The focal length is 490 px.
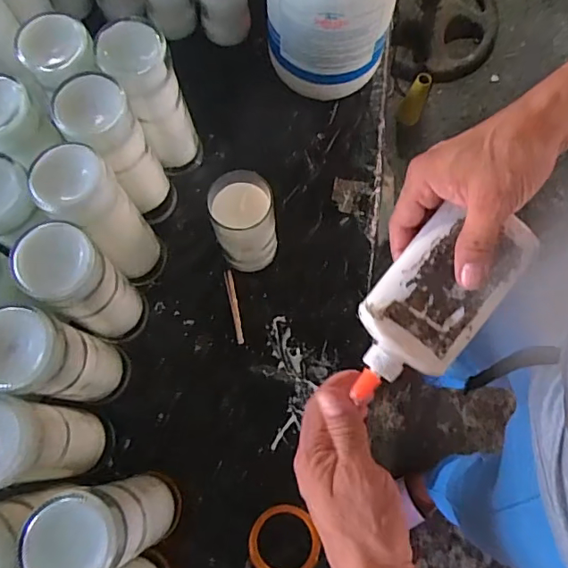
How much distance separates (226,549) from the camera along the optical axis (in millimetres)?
518

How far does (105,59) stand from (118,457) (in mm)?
407

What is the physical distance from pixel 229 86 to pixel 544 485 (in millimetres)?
605

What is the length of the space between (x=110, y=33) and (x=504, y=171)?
379mm

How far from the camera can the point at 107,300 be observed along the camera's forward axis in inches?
18.60

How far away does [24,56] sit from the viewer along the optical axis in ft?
1.49

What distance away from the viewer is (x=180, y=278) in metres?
0.60

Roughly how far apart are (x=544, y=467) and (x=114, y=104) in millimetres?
521

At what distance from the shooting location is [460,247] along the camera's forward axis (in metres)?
0.34

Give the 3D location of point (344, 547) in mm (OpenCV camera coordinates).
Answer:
(36, 159, 297)

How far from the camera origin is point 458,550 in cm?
111.3

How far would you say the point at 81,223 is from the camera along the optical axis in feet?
1.45

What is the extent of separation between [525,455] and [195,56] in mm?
655

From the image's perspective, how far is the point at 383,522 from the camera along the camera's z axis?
0.30 meters

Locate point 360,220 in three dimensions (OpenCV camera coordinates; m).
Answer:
(0.096, -0.081, 0.624)

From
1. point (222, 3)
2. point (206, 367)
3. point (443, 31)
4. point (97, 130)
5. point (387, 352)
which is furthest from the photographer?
point (443, 31)

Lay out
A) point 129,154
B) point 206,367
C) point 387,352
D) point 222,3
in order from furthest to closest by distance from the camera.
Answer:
1. point 222,3
2. point 206,367
3. point 129,154
4. point 387,352

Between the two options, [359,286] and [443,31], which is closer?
[359,286]

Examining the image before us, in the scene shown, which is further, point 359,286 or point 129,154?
point 359,286

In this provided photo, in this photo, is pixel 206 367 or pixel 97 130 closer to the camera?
pixel 97 130

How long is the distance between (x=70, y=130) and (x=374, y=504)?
0.39 metres

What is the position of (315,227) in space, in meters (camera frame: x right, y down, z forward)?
(0.040, -0.071, 0.621)

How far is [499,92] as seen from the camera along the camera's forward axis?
57.76 inches
